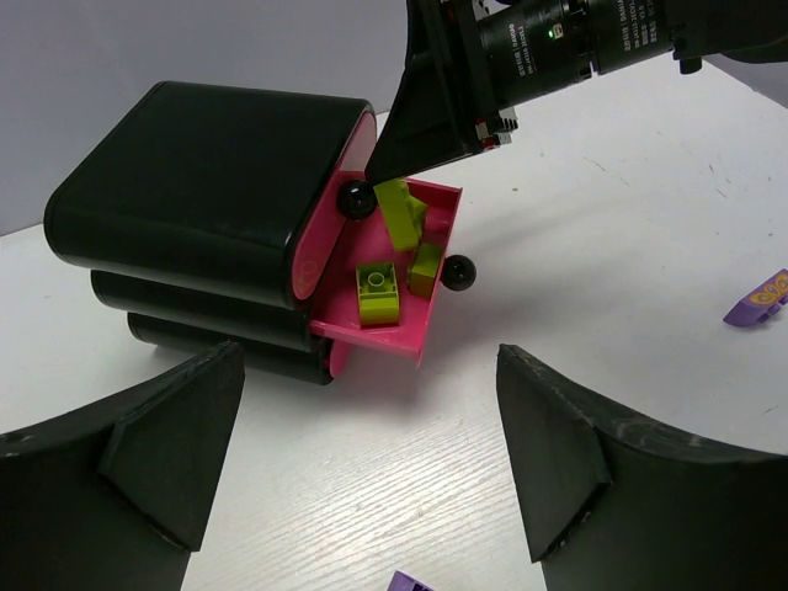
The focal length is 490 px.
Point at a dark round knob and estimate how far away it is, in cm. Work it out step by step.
Location: (458, 276)
Opposite edges: (455, 289), (463, 256)
Size in pixels = sqrt((463 - 455)**2 + (289 - 256)**2) = 34 px
Actual size ~ 2.8 cm
Depth = focal length * actual size / size in pixels = 490 * 2.8 / 34 = 40.4 cm
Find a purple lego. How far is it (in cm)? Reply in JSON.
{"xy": [765, 301], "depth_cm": 41.9}
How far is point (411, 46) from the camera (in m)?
0.28
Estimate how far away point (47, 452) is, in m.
0.07
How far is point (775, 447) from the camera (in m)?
0.38
